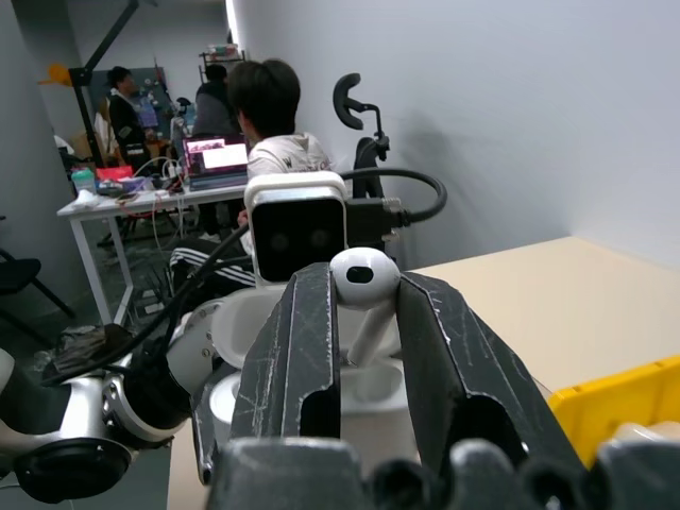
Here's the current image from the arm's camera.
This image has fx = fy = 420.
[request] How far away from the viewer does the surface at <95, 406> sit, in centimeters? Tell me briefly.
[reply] 28.0 cm.
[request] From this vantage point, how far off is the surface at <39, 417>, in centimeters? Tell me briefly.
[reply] 26.4 cm or so.
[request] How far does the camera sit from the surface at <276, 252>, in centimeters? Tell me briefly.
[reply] The surface at <276, 252> sits about 18.3 cm away.
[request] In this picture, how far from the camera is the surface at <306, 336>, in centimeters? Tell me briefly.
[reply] I'd estimate 6.7 cm.
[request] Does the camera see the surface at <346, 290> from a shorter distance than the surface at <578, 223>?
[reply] yep
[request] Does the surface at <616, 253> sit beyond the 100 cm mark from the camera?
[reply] nope
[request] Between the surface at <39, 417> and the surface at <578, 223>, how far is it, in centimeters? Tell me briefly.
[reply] It's about 91.5 cm.
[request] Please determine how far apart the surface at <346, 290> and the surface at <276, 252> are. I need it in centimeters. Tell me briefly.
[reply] I'd say 9.3 cm.
